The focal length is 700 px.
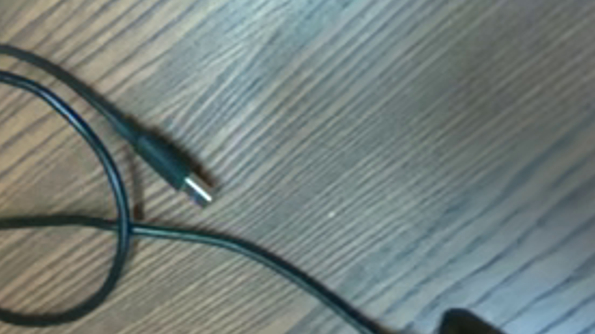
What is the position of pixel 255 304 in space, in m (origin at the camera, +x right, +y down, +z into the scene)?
(-0.018, 0.055, 0.292)

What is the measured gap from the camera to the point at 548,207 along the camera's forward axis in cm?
26.9

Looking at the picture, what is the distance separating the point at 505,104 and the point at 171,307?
0.15m

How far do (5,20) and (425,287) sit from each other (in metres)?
0.20

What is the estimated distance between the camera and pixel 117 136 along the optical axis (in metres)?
0.28

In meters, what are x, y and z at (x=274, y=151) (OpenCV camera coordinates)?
(-0.010, -0.006, 0.276)

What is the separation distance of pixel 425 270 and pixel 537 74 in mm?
82

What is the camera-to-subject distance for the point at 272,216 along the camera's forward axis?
0.927 feet

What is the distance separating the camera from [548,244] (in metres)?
0.27

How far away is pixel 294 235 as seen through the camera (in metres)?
0.28

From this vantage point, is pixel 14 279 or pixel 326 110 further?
pixel 14 279

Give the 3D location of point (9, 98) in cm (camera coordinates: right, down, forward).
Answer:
(-12.4, -2.9, 28.5)

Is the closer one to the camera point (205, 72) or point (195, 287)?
point (205, 72)

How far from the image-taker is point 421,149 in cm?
26.9

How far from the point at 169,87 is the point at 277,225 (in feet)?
0.23

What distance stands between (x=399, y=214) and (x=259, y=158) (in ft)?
0.18

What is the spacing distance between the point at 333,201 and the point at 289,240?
0.02m

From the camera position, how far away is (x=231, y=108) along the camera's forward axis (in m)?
0.27

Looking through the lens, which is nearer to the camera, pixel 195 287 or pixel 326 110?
pixel 326 110

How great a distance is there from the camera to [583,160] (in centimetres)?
26.3

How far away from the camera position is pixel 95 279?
29.9 centimetres
